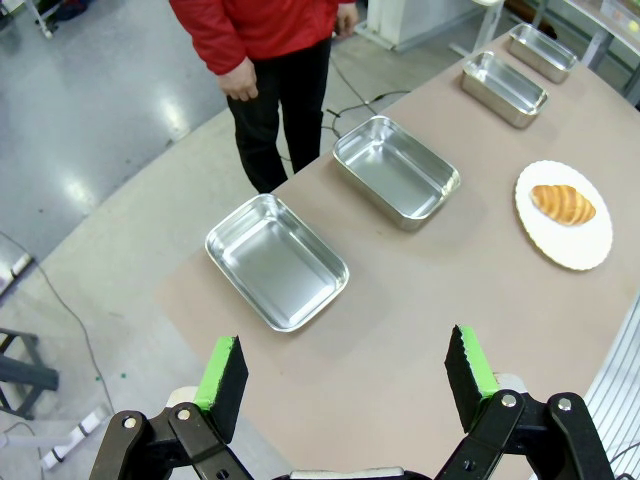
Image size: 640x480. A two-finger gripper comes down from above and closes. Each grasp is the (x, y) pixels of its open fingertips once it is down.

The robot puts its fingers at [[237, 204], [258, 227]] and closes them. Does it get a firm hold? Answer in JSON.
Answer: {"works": true}

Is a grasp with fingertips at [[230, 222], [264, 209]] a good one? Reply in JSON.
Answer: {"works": false, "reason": "too_narrow"}

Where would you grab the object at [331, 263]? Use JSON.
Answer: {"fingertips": [[292, 243], [316, 224]]}

